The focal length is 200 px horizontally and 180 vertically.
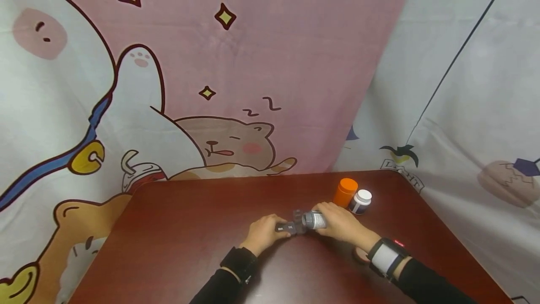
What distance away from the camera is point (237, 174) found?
0.751 metres

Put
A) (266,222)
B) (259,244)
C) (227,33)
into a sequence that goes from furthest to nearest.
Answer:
(266,222)
(259,244)
(227,33)

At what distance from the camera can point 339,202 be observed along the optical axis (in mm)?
618

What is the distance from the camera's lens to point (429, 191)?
2.125 feet

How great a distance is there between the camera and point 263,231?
1.566 feet

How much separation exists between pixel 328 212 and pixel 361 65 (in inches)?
16.10

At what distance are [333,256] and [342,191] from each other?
201mm

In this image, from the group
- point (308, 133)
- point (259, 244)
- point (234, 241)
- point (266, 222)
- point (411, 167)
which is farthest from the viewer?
point (411, 167)

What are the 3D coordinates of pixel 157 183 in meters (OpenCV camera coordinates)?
(-0.429, 0.130, 0.737)

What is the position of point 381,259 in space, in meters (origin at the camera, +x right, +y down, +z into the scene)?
(0.220, 0.235, 0.389)

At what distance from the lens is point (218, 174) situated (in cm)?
74.4

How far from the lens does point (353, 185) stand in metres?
0.596

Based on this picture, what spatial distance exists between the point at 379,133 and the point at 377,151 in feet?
0.319

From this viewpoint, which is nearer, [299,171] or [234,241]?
[234,241]

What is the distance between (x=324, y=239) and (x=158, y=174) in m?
0.626

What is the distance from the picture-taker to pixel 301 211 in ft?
1.886

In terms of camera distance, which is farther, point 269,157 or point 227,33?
point 269,157

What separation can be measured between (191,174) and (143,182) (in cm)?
18.9

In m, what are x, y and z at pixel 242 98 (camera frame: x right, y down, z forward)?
(-0.076, -0.159, 0.516)

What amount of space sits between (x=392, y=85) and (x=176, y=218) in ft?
2.541

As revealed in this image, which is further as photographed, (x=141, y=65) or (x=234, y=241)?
(x=234, y=241)

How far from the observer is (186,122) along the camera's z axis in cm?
55.8

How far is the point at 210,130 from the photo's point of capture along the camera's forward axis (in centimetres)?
58.4
